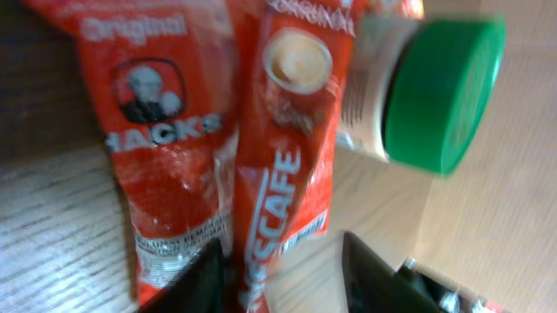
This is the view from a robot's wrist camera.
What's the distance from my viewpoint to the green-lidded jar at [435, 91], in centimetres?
Roughly 9.9 centimetres.
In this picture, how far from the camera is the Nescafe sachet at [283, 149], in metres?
Roughly 0.086 metres.
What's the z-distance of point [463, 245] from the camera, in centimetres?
Roughly 47.3 centimetres.
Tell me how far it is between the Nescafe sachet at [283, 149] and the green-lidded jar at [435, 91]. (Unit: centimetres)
Roughly 5.9 centimetres.
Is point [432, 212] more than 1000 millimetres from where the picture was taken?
No.
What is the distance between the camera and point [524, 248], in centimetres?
Roughly 41.7 centimetres.
